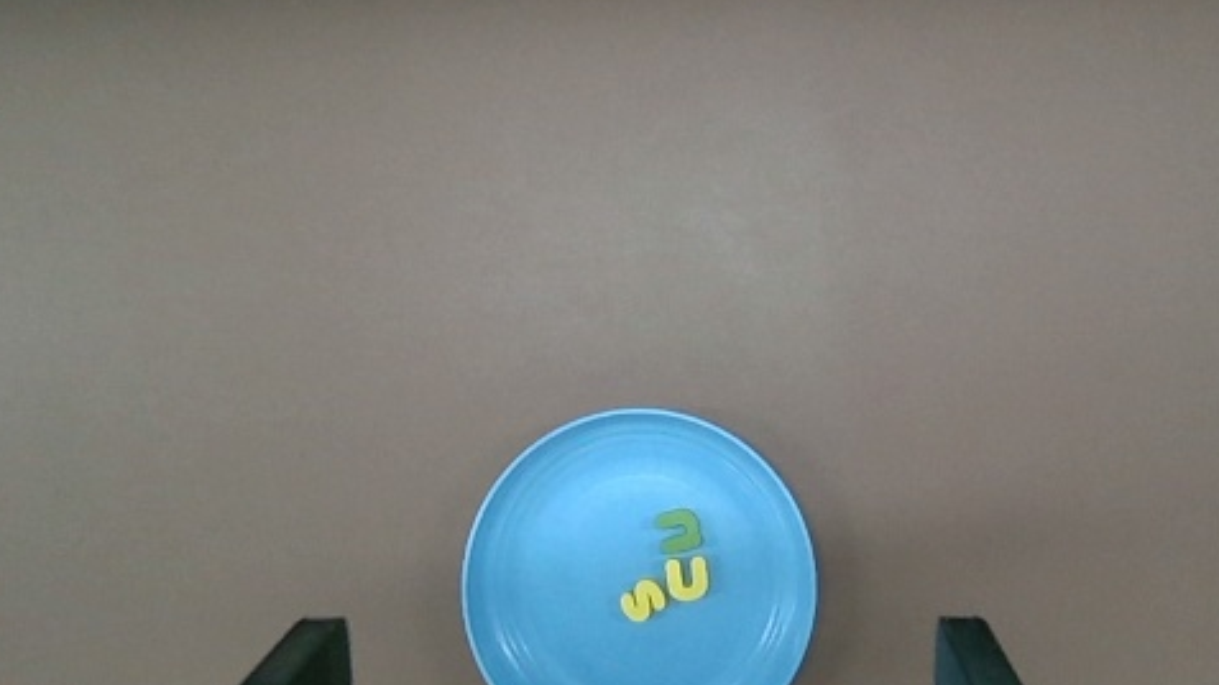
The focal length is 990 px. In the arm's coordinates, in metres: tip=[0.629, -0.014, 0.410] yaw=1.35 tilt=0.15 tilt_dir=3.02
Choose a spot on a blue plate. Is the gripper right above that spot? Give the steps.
Blue plate: at (640, 591)
Spot straight below the gripper: (705, 418)
Gap right in the image ≈ -0.040 m
Gap up in the image ≈ -0.098 m
Image right, in the arm's axes = (cos(yaw), sin(yaw)) = (cos(1.35), sin(1.35)) = (0.219, 0.976)
Image up, in the arm's axes = (-sin(yaw), cos(yaw)) = (-0.976, 0.219)
Move = gap right × image right + gap up × image up = -0.040 × (0.219, 0.976) + (-0.098) × (-0.976, 0.219) = (0.087, -0.061) m
Goal = tip + move = (0.629, -0.014) + (0.087, -0.061) = (0.716, -0.075) m
Length of the move = √(0.087² + (-0.061)²) = 0.106 m
Lined up (within 0.02 m)? 0.106 ≥ 0.02, so no
